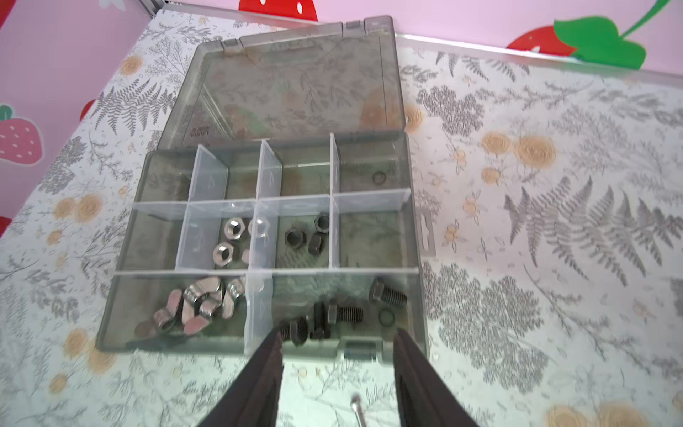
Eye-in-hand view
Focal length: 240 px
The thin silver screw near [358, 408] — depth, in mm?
The depth is 219 mm.
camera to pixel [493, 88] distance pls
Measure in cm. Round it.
Somewhere near 30 cm.
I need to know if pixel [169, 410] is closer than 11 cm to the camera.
no
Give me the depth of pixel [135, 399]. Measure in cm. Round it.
Somewhere near 25 cm.
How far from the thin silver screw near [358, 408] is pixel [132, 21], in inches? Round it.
That's roughly 26 in.
